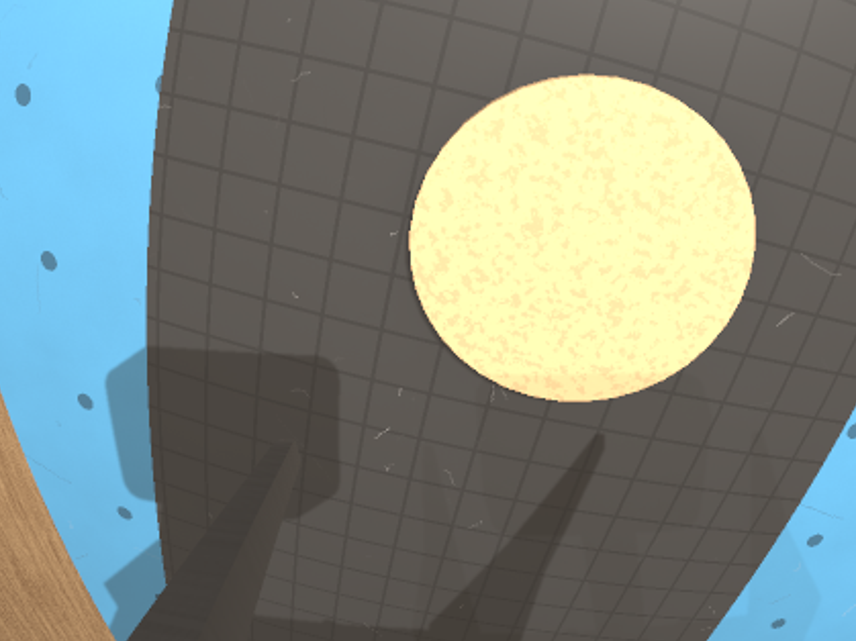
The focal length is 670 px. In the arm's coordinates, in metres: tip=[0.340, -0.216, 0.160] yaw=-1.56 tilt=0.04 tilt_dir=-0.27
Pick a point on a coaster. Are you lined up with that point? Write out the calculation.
Coaster: at (583, 237)
Spot straight below the gripper: (564, 248)
Offset right in the picture ≈ 0.004 m
Offset up in the picture ≈ 0.003 m
Picture right, in the arm's axes = (cos(yaw), sin(yaw)) = (cos(-1.56), sin(-1.56)) = (0.011, -1.000)
Picture up, in the arm's axes = (-sin(yaw), cos(yaw)) = (1.000, 0.011)
Move = offset right × picture right + offset up × picture up = 0.004 × (0.011, -1.000) + 0.003 × (1.000, 0.011) = (0.003, -0.004) m
Goal = tip + move = (0.340, -0.216) + (0.003, -0.004) = (0.343, -0.220) m
Distance to move = √(0.003² + (-0.004)²) = 0.005 m
Lined up (within 0.02 m)? 0.005 < 0.02, so yes
